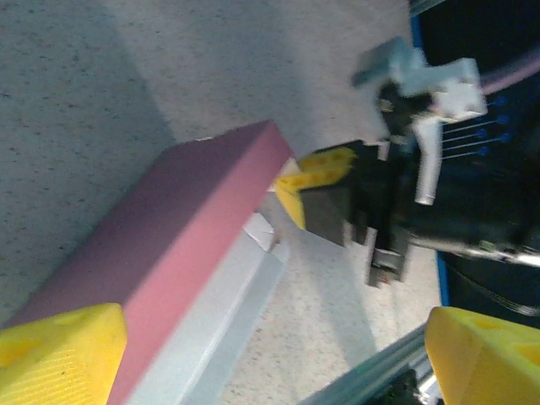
**What distance is the spot at pixel x=48, y=170 from the camera at?
Options: 23.7 centimetres | 46.2 centimetres**
23.7 centimetres

**Tell me the distance from the camera to the spot at pixel x=341, y=257.
Options: 24.1 centimetres | 87.7 centimetres | 46.0 centimetres | 167.2 centimetres**
46.0 centimetres

**Out of the pink wall at x=186, y=228 and the spot at pixel x=243, y=334, which one is the farther away?
Options: the pink wall at x=186, y=228 | the spot at pixel x=243, y=334**
the spot at pixel x=243, y=334

**When you look at this photo, can you tell me which of the two, the spot at pixel x=275, y=18 or the spot at pixel x=478, y=144, is positioned farther away from the camera that took it?
Options: the spot at pixel x=478, y=144 | the spot at pixel x=275, y=18**
the spot at pixel x=478, y=144

**Depth estimate for the spot at pixel x=270, y=141, please.
Options: 12.5 centimetres | 20.6 centimetres | 7.6 centimetres | 33.9 centimetres**
20.6 centimetres

